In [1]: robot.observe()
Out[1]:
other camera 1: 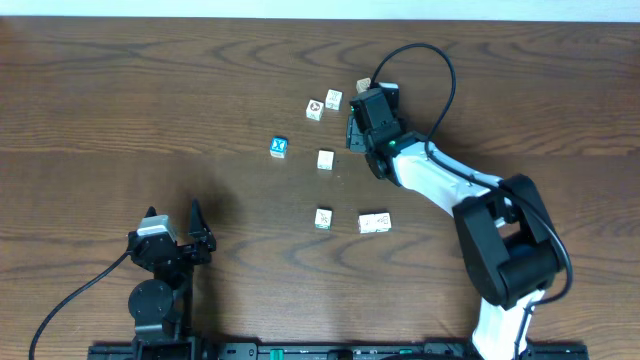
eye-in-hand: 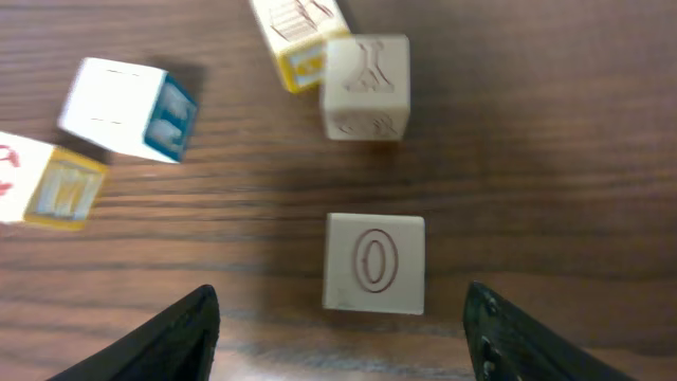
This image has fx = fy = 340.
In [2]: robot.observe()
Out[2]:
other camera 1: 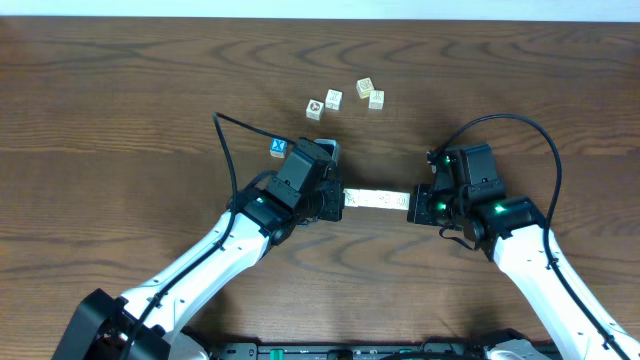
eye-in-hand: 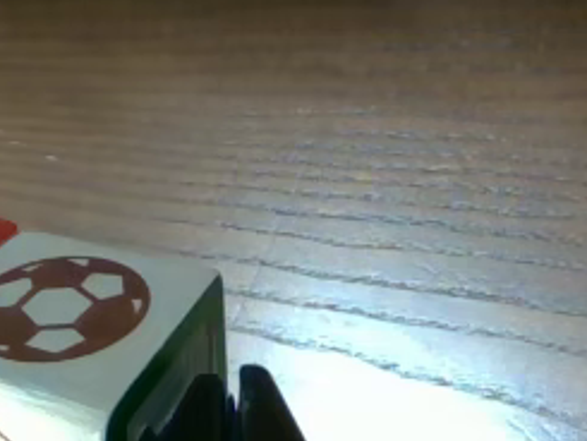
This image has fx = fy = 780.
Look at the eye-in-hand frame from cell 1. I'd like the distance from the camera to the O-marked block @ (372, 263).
around 106 millimeters
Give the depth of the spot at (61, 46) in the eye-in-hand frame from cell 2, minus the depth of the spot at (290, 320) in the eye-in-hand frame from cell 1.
79 millimeters
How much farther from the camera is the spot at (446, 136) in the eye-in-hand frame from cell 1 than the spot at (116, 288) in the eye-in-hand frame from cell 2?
45 millimeters
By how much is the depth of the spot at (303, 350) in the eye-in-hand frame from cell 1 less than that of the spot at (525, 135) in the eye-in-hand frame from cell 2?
50 millimeters
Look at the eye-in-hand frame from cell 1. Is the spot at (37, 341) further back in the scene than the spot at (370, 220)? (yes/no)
yes
